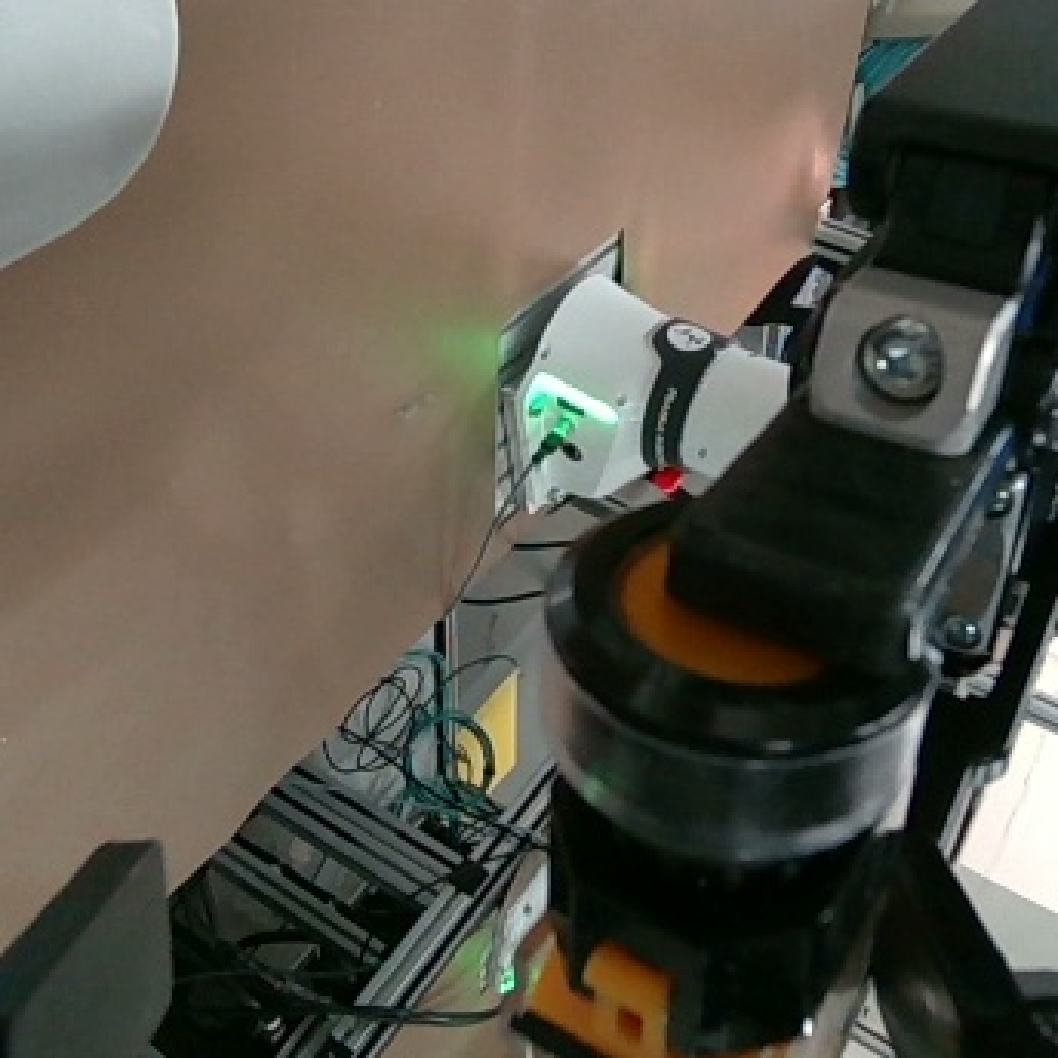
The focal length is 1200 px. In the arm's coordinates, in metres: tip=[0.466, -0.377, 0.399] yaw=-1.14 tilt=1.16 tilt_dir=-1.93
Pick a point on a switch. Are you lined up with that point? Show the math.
Switch: pixel (730, 810)
Spot straight below the gripper: (525, 857)
Offset right in the picture ≈ -0.001 m
Offset up in the picture ≈ 0.048 m
Picture right, in the arm's axes = (cos(yaw), sin(yaw)) = (cos(-1.14), sin(-1.14)) = (0.418, -0.909)
Picture up, in the arm's axes = (-sin(yaw), cos(yaw)) = (0.909, 0.418)
Move = offset right * picture right + offset up * picture up = -0.001 * (0.418, -0.909) + 0.048 * (0.909, 0.418) = (0.043, 0.021) m
New position = tip + move = (0.466, -0.377) + (0.043, 0.021) = (0.509, -0.356) m
Distance to move = sqrt(0.043^2 + 0.021^2) = 0.048 m
Lined up (within 0.02 m)? 0.048 >= 0.02, so no
